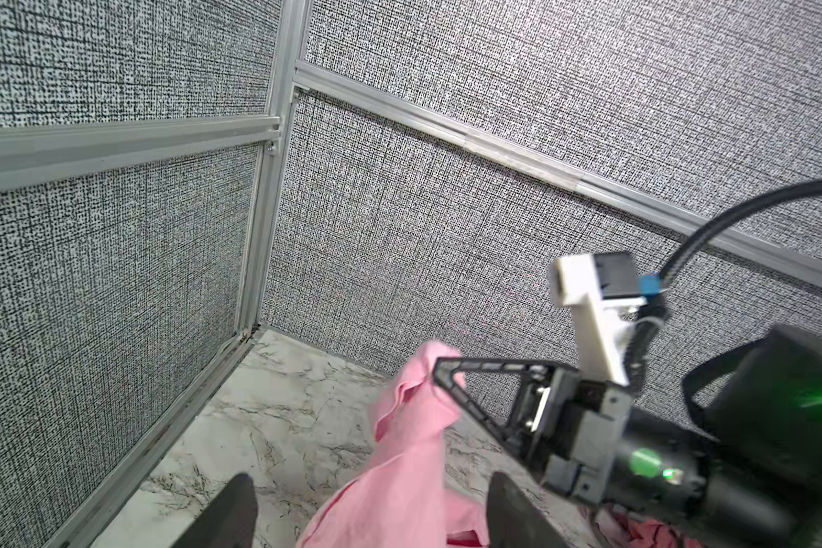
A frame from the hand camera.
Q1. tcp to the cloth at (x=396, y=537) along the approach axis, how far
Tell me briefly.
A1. 76 millimeters from the fingertips.

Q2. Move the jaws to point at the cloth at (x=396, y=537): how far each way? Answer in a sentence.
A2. Shift it 21 millimeters right and 148 millimeters down.

